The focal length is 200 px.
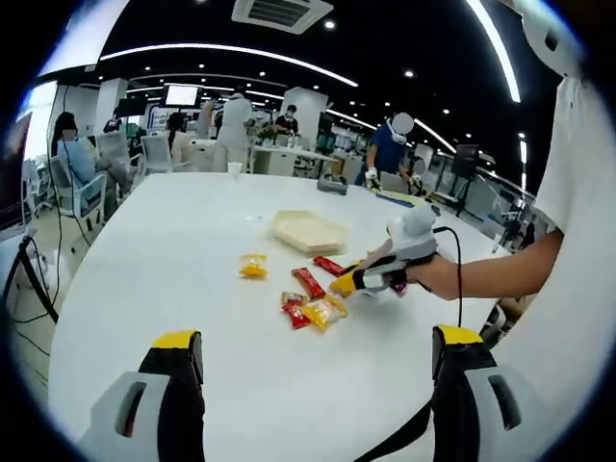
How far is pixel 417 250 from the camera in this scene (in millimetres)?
263

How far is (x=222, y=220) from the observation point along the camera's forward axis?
0.526 meters

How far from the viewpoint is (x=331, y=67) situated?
10.559 ft

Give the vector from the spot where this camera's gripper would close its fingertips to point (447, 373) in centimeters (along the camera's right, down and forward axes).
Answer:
(6.0, 0.8, -6.6)

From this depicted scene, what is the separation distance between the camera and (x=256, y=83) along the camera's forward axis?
4822mm

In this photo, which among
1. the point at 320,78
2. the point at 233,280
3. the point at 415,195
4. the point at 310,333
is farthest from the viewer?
the point at 320,78

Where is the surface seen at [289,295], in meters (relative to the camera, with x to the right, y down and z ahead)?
(-0.041, 0.099, 0.335)

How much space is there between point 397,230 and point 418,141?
6.617 meters

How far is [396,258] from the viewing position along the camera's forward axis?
29.4 cm

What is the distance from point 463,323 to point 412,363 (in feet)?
0.698

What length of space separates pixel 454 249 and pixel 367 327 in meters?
0.729

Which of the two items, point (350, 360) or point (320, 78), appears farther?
point (320, 78)

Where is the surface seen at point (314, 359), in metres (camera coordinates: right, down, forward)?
(0.001, 0.167, 0.242)

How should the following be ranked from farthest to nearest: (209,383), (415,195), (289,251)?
(415,195)
(289,251)
(209,383)

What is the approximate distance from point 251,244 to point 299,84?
240.30 inches

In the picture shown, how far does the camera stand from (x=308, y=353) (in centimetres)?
24.9

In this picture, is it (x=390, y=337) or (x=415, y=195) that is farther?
(x=415, y=195)

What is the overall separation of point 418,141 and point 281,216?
6448mm

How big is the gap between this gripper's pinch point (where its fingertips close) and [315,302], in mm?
222

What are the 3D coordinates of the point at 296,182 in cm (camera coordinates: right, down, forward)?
(-9.3, -30.6, 112.1)

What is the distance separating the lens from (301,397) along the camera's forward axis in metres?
0.188

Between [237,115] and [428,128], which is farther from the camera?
[428,128]

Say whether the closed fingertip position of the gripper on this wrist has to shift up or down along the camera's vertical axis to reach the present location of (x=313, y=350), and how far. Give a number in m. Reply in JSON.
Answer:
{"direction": "down", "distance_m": 0.110}

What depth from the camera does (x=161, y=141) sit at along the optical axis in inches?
57.96

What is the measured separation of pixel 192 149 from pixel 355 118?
16.976ft

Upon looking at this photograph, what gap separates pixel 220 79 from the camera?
4290 mm

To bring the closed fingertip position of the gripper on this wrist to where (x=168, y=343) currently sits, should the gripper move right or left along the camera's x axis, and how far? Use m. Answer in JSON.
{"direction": "left", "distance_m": 0.070}
